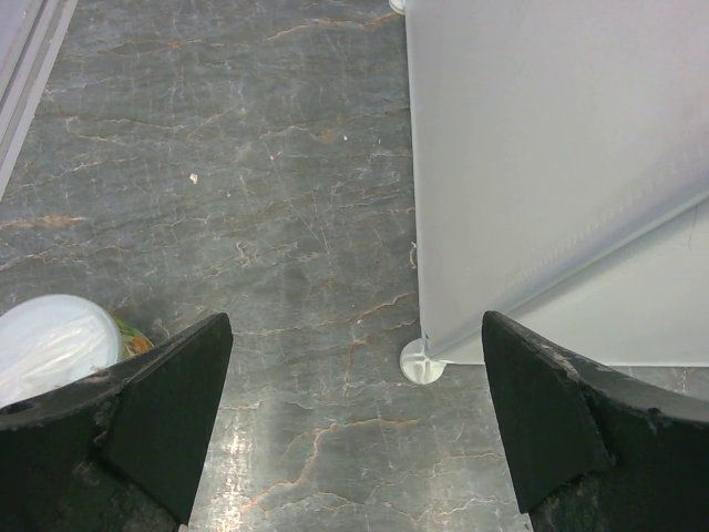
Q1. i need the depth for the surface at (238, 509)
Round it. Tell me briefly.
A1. 0.30 m from the camera.

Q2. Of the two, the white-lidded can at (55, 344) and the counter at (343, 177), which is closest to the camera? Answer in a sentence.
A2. The closer one is the white-lidded can.

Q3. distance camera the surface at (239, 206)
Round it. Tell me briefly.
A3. 0.38 m, roughly.

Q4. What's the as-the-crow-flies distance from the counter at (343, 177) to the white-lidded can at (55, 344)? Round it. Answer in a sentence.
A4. I get 0.26 m.

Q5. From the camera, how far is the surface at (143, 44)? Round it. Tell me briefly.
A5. Around 0.42 m.

